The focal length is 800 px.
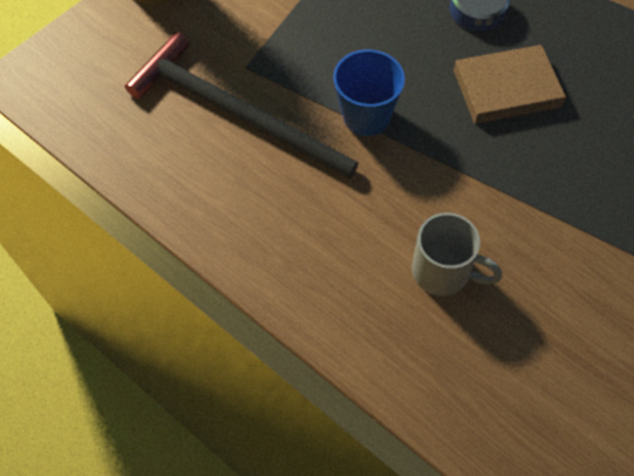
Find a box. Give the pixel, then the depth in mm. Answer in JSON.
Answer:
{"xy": [509, 83], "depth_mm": 1094}

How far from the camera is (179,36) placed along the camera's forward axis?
1.136 m

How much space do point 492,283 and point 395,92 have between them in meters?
0.291

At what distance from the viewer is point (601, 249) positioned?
1002 millimetres

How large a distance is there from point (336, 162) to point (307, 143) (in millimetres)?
47

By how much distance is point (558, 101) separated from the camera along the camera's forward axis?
1.088 meters

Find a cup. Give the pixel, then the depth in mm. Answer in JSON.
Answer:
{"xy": [368, 87], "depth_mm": 1093}

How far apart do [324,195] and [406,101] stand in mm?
189

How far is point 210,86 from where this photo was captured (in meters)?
1.097

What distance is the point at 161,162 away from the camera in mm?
1071

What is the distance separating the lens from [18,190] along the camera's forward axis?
0.853 metres

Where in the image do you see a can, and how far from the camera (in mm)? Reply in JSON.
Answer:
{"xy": [479, 2], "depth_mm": 1149}

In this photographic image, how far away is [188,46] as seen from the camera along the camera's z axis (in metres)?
1.147

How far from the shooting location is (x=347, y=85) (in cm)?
107.5

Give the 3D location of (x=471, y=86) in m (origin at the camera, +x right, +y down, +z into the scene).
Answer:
(0.213, -0.209, 1.093)

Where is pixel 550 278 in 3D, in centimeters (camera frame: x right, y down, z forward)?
(29.2, 5.0, 98.4)

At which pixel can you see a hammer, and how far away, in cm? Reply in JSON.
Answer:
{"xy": [231, 104], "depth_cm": 108.4}
